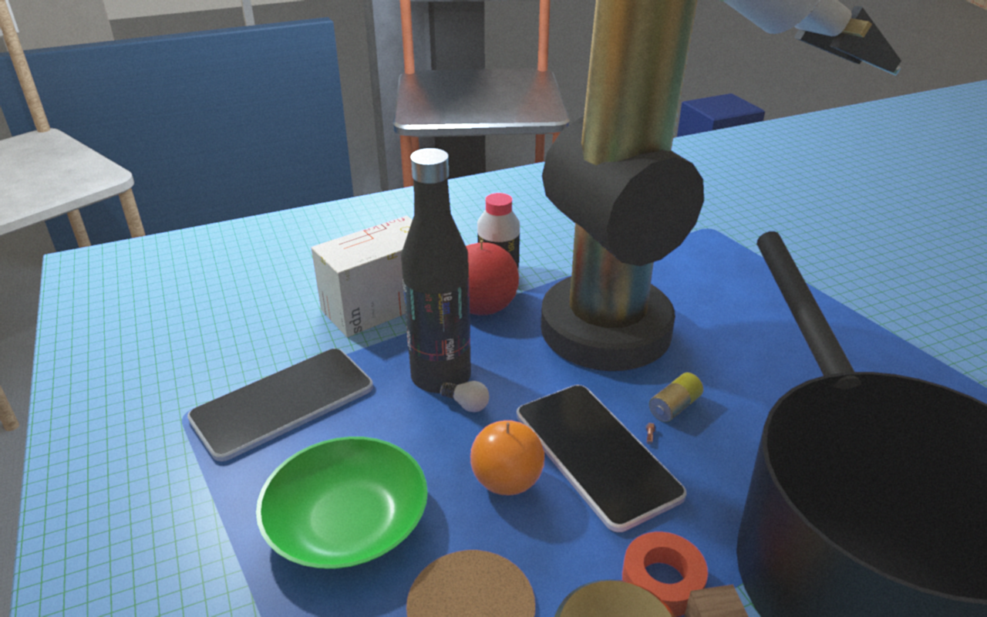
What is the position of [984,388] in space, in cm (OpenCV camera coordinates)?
(47.4, 7.7, 74.8)

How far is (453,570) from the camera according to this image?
0.576 meters

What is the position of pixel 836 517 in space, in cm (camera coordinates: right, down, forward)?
(27.2, 16.6, 61.6)

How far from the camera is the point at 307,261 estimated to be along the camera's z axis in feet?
3.082

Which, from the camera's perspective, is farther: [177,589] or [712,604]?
[177,589]

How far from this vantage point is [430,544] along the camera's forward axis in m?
0.600

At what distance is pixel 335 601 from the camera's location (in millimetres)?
560

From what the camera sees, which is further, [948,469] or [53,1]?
[53,1]

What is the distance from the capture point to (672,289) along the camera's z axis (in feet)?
2.912

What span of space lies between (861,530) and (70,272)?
876 mm

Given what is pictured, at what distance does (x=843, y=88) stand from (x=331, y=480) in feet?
11.239

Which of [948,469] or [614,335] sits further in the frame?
[614,335]

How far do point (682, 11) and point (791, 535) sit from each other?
394mm

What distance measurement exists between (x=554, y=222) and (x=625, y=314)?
11.27 inches

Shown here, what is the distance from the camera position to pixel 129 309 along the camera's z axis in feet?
2.811

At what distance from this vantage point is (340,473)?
0.651 meters

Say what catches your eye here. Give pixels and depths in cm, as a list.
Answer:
- bolt [650,431]: 69.2 cm
- phone [277,403]: 71.9 cm

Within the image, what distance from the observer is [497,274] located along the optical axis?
80.3 centimetres
